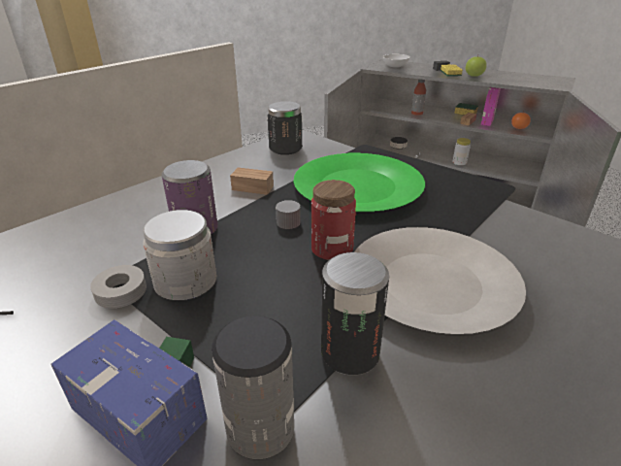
The front-to-back separation from the jar at [179, 254] back to the plate at [367, 177] is 34 cm.
The front-to-back separation from the point at [299, 400] back to the point at [478, 253] is 19 cm.
The front-to-back separation from the point at [87, 344] back to the block at [251, 181] is 40 cm.
The front-to-back separation from the point at [345, 198] back to the point at [177, 87] is 53 cm.
The front-to-back separation from the point at [336, 248] back to the point at [582, 131] is 97 cm.
The block at [251, 181] and the jar at [179, 254] are 32 cm apart.
The plate at [367, 177] and the point at [336, 248] sit about 29 cm from each other.
